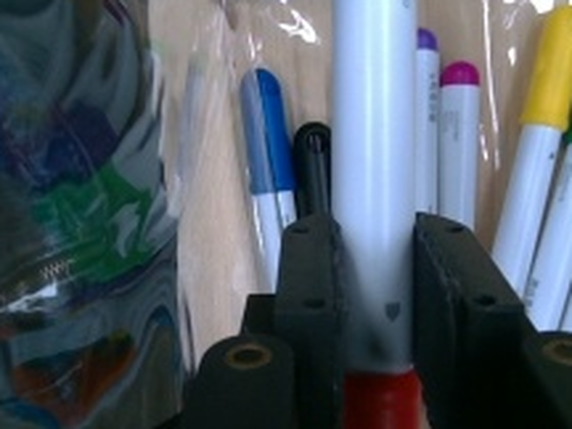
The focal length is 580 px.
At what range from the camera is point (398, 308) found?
0.112m

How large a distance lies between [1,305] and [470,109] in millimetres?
211

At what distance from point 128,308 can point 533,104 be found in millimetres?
183

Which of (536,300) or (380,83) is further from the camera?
(536,300)

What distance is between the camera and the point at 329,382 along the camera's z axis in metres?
0.080

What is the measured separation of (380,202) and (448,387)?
4.1 centimetres

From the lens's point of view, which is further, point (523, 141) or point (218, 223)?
point (218, 223)

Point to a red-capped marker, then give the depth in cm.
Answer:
[372, 141], 11.2 cm

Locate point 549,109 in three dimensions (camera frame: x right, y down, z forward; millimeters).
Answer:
(96, -38, 203)

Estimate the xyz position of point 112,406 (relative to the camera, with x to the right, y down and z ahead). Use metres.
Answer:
(-0.076, 0.085, 0.257)

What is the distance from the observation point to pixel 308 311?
8.0cm

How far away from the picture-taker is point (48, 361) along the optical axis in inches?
10.26

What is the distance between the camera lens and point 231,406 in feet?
0.215

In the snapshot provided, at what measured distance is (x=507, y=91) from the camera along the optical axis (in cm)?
21.8

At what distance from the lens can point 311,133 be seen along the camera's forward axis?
214 mm

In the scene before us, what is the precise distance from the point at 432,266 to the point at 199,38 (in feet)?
0.547

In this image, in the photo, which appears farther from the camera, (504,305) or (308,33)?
(308,33)

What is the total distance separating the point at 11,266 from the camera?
10.22 inches
